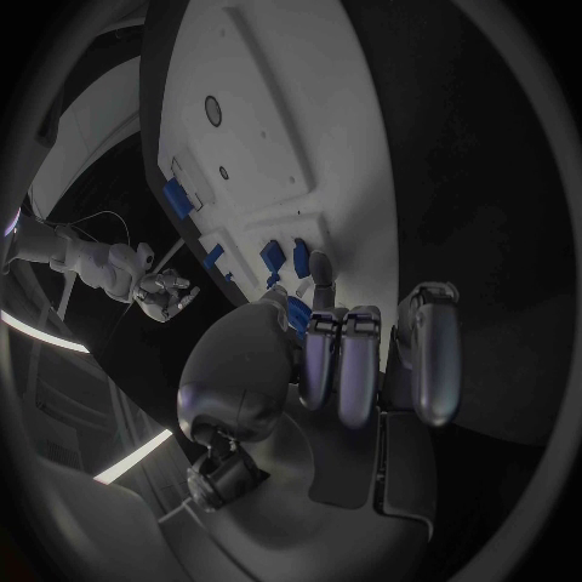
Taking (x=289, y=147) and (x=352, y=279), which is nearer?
(x=289, y=147)

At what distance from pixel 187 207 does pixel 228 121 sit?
0.215 meters

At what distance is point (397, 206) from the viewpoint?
0.083 meters

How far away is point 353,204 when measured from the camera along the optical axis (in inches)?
3.93

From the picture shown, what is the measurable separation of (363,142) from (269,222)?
0.108m

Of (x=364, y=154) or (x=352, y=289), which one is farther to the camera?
(x=352, y=289)

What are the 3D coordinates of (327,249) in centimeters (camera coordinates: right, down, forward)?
(2.8, -2.8, 13.1)

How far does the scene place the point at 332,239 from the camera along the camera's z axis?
0.131m

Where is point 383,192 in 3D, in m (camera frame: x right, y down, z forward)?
(0.052, -0.047, 0.082)

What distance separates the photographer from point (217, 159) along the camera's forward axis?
0.136 m

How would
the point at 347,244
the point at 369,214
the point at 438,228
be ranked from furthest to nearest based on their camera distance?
the point at 347,244
the point at 369,214
the point at 438,228

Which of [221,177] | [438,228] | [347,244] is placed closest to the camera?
[438,228]

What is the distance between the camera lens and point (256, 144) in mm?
101

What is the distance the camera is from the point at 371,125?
2.45 inches

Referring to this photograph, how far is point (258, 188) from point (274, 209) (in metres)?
0.024

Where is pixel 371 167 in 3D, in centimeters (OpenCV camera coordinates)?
(4.4, -5.6, 7.7)

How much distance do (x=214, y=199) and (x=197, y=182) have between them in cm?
3.2

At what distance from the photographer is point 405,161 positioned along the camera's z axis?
0.212 ft

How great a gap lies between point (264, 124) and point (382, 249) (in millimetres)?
105

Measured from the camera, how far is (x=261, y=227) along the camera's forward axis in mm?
167

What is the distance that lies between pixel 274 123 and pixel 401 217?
0.091m

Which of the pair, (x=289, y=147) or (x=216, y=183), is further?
(x=216, y=183)

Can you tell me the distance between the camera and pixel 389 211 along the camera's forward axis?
0.283ft
